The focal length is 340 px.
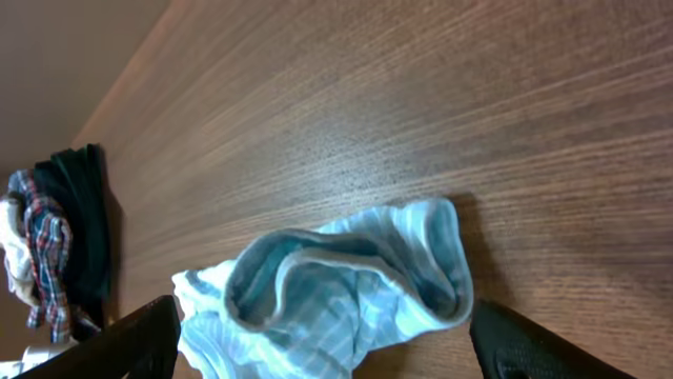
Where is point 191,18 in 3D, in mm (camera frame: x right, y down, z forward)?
(-130, -156, 311)

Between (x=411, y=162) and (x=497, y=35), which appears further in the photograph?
(x=411, y=162)

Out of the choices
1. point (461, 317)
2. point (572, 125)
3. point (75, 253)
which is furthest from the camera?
point (75, 253)

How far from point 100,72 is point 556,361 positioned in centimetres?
53.4

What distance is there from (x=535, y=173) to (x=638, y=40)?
5.3 centimetres

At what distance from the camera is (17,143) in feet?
1.985

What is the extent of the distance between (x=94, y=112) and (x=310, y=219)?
19.41 inches

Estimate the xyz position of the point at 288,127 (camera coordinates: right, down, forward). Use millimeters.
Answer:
(-30, -41, 232)

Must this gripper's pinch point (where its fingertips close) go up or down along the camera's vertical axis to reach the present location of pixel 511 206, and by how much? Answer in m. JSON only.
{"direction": "up", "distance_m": 0.027}

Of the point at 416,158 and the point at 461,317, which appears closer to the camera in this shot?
the point at 461,317

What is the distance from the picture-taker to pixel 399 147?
0.177 m

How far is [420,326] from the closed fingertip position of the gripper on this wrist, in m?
0.078

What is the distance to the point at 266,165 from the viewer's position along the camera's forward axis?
0.250m

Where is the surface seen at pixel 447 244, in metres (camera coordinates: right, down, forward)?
(0.051, 0.025, 0.153)

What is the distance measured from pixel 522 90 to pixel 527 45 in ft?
0.057

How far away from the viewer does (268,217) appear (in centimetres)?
25.1

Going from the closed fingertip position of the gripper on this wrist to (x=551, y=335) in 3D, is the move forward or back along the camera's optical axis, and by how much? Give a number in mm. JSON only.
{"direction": "back", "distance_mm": 24}

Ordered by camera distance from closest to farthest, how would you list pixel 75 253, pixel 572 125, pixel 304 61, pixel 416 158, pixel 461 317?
pixel 572 125 < pixel 461 317 < pixel 416 158 < pixel 304 61 < pixel 75 253

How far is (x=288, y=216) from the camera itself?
9.31 inches

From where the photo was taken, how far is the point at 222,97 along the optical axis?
0.285m

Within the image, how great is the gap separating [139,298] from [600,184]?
49.4cm

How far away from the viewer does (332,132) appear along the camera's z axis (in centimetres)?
20.6

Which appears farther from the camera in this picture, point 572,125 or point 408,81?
point 408,81

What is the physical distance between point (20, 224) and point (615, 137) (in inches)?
25.21

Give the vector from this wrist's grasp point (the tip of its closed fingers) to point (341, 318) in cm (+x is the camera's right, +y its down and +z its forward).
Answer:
(0.4, 3.0, 7.5)

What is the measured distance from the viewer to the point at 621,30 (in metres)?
0.117

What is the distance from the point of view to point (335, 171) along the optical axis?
20.6 centimetres
